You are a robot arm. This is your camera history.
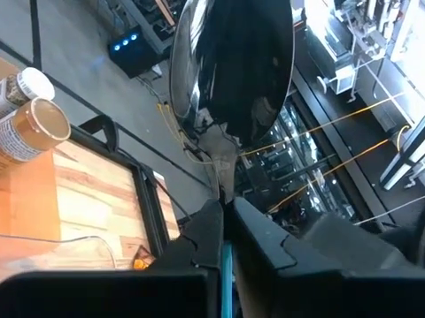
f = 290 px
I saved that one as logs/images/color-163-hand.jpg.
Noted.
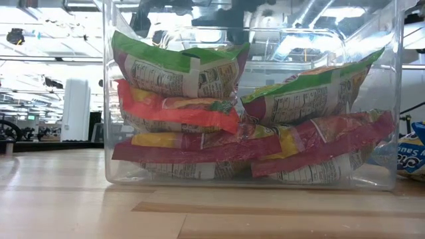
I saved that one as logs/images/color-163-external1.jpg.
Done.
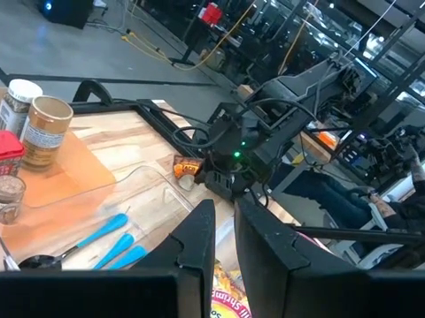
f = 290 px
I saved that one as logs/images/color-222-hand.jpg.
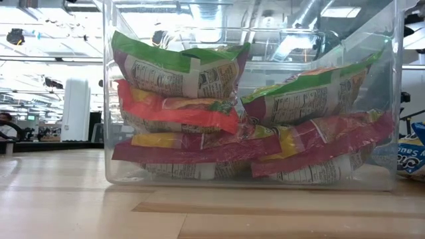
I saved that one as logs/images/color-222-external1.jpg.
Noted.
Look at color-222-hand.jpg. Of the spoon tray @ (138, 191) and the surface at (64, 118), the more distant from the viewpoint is the spoon tray @ (138, 191).
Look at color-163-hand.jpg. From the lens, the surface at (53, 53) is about 233 cm away.
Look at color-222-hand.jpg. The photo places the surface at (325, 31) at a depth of 416 cm.
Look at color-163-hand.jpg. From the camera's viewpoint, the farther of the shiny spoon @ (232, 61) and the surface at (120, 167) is the surface at (120, 167).
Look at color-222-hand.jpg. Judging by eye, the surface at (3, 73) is 202 cm from the camera.
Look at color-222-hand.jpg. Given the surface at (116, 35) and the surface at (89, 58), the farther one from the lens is the surface at (116, 35).
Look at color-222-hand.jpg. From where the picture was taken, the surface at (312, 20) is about 420 cm away.
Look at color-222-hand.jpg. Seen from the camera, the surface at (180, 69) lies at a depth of 472 cm.
